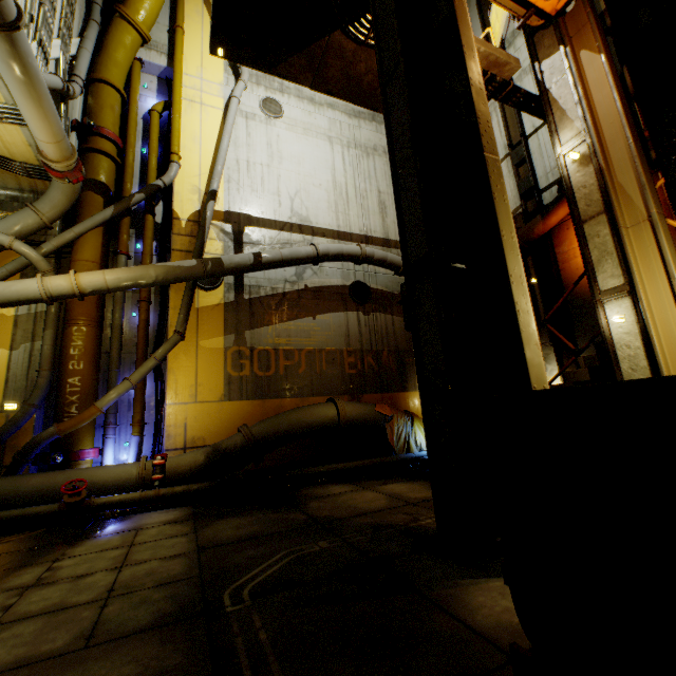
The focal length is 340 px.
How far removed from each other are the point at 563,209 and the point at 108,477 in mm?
11842

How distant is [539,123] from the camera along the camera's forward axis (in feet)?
32.1

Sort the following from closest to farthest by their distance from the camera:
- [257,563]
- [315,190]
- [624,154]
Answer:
1. [257,563]
2. [624,154]
3. [315,190]

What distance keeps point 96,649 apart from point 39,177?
9.25 m

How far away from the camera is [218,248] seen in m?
9.48

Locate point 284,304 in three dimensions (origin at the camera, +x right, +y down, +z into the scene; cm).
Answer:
(-156, -97, 990)

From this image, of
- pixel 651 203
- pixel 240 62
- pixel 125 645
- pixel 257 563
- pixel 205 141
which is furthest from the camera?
pixel 205 141

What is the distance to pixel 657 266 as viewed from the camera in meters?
5.16

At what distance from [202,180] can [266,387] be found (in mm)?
6261

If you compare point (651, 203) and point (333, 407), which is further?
point (333, 407)

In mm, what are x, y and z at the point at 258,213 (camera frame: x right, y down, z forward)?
(-2420, -3767, 10258)

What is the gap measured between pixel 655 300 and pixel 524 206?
586cm

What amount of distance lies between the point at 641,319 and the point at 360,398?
22.0ft

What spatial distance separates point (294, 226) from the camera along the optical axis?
35.0 feet

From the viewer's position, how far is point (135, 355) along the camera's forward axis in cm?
845

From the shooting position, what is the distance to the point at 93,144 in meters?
8.55

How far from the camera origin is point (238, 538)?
4188 mm

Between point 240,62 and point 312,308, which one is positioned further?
point 312,308

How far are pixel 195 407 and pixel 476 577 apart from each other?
7.22 m

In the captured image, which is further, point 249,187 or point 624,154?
point 249,187

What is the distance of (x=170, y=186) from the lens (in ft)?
31.9

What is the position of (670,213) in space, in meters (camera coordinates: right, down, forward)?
(6.96, -2.60, 7.09)

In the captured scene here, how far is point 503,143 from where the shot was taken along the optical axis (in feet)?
35.8
